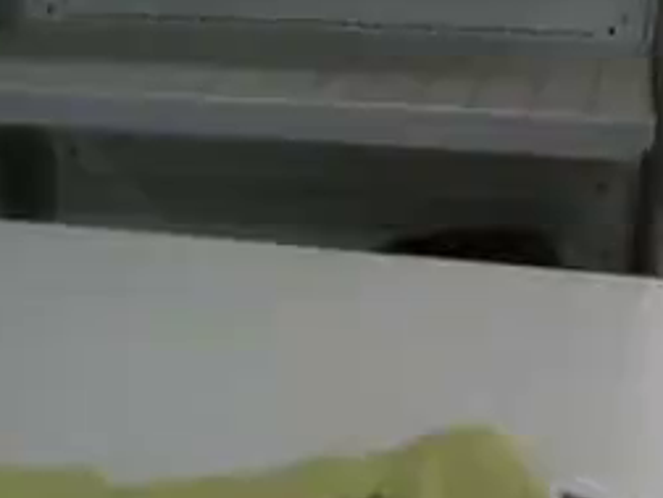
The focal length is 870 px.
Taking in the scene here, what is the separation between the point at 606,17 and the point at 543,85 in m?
0.275

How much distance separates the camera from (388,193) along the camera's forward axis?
1.151 metres

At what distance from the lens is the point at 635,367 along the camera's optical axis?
252 mm

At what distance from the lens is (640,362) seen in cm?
25.3

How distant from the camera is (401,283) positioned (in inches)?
12.18

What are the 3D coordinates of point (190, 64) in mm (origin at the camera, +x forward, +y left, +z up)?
(930, 137, 182)

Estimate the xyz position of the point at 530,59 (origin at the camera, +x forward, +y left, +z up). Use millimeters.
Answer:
(887, -202, 190)

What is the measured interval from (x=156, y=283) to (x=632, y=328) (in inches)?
6.50

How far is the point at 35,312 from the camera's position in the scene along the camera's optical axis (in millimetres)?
305

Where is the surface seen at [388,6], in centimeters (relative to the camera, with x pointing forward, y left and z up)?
(107.5, -7.1, 28.5)

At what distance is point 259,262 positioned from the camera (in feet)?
1.091

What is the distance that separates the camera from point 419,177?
113.3 centimetres

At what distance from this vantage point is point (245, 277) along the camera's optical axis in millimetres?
321

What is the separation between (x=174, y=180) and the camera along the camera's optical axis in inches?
48.51
